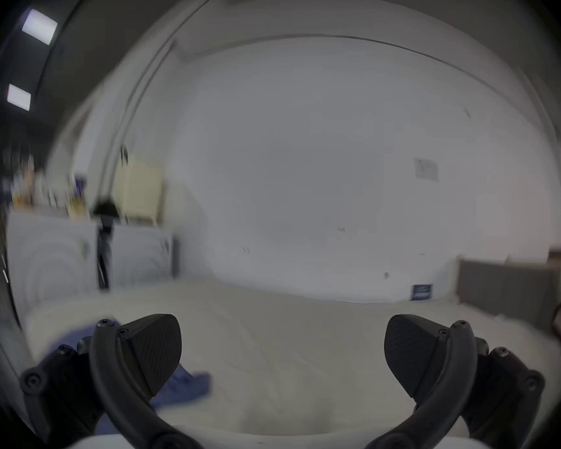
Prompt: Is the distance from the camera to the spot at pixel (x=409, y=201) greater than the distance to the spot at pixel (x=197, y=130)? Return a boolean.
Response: False

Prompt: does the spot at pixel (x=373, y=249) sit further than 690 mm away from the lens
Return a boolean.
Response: True

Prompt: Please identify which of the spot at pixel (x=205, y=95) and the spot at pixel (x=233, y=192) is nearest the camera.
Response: spot at pixel (x=233, y=192)

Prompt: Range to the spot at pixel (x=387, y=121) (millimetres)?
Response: 1158

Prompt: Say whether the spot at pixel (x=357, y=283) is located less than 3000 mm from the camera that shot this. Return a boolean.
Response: True

